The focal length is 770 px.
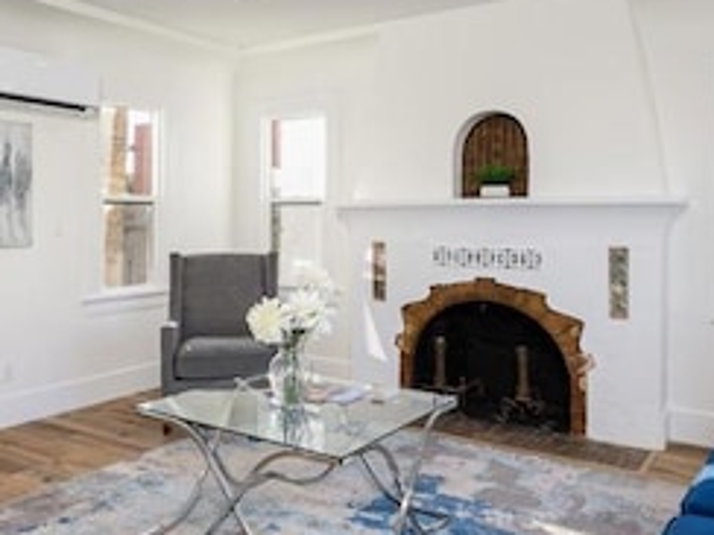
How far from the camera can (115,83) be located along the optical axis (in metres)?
4.97

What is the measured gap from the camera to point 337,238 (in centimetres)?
557

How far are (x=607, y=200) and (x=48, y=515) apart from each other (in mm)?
3237

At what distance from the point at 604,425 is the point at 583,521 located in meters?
1.26

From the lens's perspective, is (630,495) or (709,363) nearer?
(630,495)

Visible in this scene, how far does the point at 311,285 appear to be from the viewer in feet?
10.8

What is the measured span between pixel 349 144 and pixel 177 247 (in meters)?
1.47

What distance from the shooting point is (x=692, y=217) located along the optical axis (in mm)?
4512

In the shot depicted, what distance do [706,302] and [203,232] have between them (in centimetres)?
335

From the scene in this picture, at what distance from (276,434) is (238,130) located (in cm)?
366

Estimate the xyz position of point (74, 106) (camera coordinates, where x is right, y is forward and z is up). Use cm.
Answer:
(-180, 458, 103)

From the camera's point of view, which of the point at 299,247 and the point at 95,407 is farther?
the point at 299,247

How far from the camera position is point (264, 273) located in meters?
4.87

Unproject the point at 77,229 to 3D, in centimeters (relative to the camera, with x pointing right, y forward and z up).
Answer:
(-186, 482, 26)

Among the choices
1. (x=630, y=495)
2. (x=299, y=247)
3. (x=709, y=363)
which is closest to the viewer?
(x=630, y=495)

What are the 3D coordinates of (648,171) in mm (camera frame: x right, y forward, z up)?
(1547, 4412, 553)

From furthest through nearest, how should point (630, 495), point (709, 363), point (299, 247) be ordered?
point (299, 247), point (709, 363), point (630, 495)

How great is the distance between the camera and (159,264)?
215 inches

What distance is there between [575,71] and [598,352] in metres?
1.60

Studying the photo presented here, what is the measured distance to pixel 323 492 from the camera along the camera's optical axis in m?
3.54

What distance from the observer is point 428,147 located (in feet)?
16.3

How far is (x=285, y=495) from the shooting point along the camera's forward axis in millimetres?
3487
